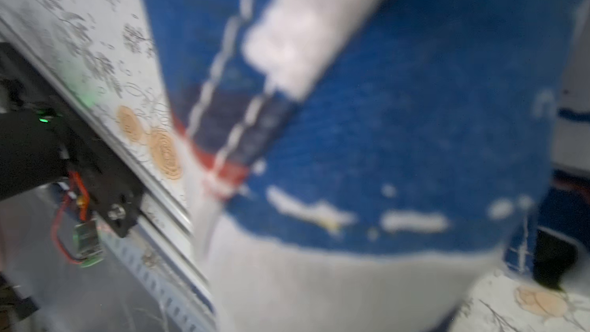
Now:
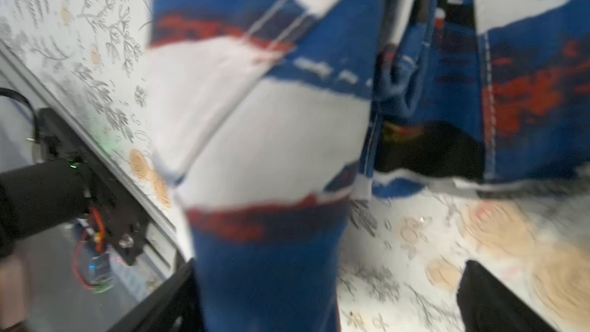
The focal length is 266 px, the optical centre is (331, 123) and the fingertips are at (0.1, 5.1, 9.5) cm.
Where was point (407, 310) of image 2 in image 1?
[476, 328]
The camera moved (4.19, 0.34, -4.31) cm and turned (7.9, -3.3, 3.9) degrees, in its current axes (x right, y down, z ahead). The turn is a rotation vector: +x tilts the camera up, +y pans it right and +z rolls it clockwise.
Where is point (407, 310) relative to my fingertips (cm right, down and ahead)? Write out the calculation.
In image 1: (476, 328)
Lens distortion: small
Without the rotation = (476, 328) rotated by (-7.9, 3.3, -3.9) degrees = (535, 391)
Disparity in x = 535 - 407 = 128 px
Pixels from centre = 535 - 331 = 204 px
Depth = (focal length * move right - pixels from centre * move ahead) / disparity = (266 * 4.19 - 204 * (-4.31)) / 128 = (1114.54 - (-879.24)) / 128 = 1993.78 / 128 = 15.6 cm
Right of the camera ~ 4.4 cm
Down from the camera ~ 10.3 cm
Offset = (right, down, depth) - fingertips = (4.4, 10.3, 15.6) - (0.1, 5.1, 9.5) = (4.3, 5.2, 6.1) cm
Is that point where the fingertips would close? no
